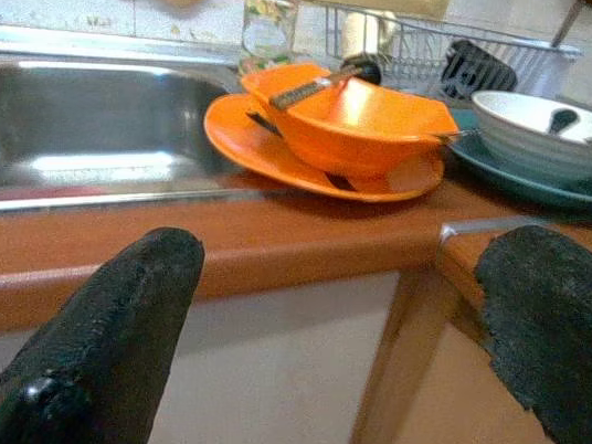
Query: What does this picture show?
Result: A kitchen counter with a metal sink, stacked plates and bowls with utensils, and a wire rack behind them, seen between two dark gripper fingers.
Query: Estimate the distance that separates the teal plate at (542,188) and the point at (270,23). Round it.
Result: 43 centimetres.
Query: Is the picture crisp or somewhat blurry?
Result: Somewhat blurry
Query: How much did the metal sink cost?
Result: Can't tell from the photo
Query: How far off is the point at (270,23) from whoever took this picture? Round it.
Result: 62 centimetres.
